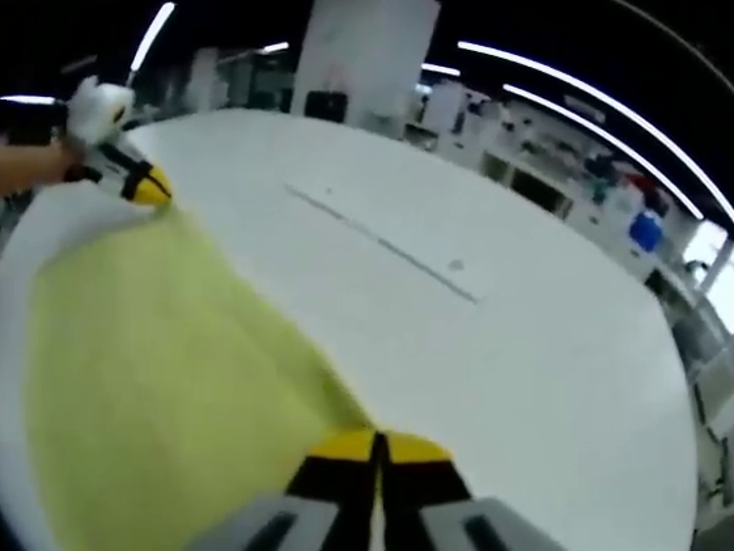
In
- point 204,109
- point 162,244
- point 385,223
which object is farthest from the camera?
point 204,109

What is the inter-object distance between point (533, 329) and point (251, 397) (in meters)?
0.215

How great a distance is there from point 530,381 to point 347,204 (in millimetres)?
268

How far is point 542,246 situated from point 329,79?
2.786 m

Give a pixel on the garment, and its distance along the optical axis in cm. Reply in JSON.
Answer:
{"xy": [153, 382], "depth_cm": 11.3}

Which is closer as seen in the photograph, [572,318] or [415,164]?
[572,318]

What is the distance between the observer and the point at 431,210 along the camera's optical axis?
354 millimetres

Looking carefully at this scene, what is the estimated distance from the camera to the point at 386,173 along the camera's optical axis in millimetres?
455

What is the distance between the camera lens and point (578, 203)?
147.7cm

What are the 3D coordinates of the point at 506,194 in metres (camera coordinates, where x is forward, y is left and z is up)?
(0.546, -0.313, 0.190)

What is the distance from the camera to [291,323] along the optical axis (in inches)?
6.65

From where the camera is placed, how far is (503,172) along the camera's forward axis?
2.267 m

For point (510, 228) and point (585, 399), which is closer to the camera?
point (585, 399)

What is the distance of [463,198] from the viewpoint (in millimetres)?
429

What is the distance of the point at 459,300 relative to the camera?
0.702ft

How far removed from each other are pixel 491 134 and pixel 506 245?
2.074m

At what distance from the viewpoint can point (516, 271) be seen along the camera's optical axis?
0.880 ft

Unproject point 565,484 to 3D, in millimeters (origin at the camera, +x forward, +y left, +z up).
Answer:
(94, -119, -121)
